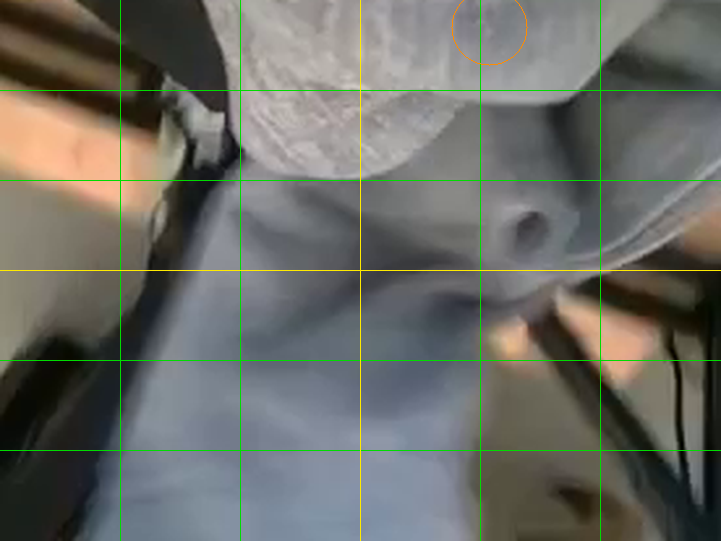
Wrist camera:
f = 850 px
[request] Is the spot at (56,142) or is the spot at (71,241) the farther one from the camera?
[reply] The spot at (71,241).
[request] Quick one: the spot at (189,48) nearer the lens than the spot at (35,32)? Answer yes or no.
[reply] Yes.
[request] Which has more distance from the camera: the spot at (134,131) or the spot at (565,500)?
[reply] The spot at (565,500).
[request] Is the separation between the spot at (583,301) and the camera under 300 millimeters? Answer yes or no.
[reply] No.
